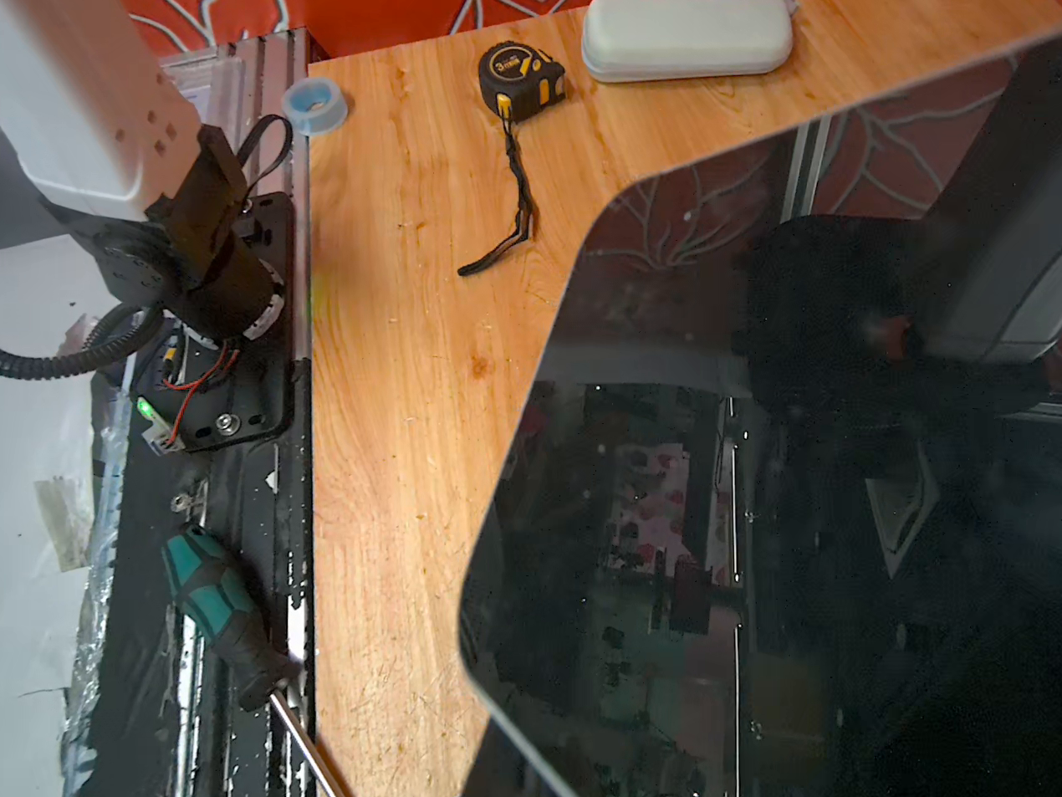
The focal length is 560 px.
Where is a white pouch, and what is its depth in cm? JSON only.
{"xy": [689, 35], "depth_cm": 48.0}
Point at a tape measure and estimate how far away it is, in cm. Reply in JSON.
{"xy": [520, 77], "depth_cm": 47.6}
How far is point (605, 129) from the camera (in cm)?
49.0
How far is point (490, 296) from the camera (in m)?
0.42
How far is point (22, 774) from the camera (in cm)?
29.9
